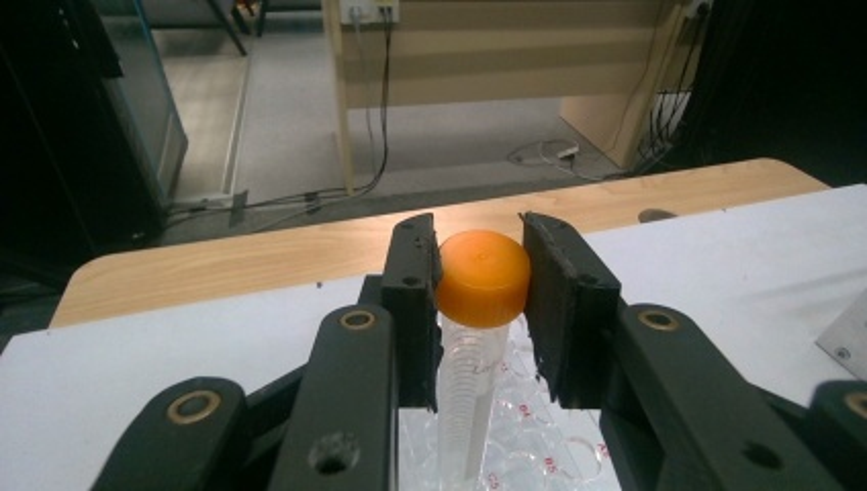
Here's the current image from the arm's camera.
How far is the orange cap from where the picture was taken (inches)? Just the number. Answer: 3.5
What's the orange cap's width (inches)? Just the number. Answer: 0.7
